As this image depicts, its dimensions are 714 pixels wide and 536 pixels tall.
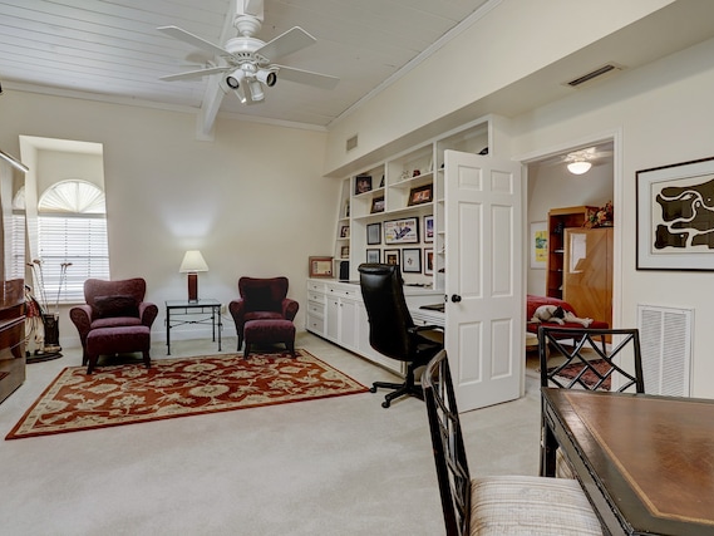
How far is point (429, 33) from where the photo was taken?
3.40m

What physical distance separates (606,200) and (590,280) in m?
1.26

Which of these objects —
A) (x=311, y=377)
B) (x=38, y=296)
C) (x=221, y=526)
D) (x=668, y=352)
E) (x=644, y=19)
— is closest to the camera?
(x=221, y=526)

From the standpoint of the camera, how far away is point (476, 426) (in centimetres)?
285

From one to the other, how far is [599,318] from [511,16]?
14.9 ft

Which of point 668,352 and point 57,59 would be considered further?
point 57,59

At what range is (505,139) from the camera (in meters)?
3.48

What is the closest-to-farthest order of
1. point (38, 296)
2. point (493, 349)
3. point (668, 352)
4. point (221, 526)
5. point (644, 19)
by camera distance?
1. point (221, 526)
2. point (644, 19)
3. point (668, 352)
4. point (493, 349)
5. point (38, 296)

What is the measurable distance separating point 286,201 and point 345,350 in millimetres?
2388

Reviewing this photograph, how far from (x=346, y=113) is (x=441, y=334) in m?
3.17

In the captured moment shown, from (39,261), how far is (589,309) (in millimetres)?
7273

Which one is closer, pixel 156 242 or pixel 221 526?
pixel 221 526

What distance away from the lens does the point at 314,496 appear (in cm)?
196

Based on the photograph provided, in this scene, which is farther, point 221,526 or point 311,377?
point 311,377

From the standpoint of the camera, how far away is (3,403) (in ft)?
9.90

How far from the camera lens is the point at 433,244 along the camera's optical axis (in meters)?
4.33

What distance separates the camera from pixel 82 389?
3.38 metres

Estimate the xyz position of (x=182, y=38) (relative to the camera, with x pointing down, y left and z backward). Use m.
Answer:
(-1.41, 1.07, -2.47)

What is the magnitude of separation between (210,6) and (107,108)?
2711 millimetres

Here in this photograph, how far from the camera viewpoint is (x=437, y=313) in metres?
3.32

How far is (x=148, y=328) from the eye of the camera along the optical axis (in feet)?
13.6

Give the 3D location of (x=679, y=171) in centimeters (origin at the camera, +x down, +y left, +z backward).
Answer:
(-56, -188, -247)

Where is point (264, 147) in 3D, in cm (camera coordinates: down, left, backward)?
(-172, 133, -579)
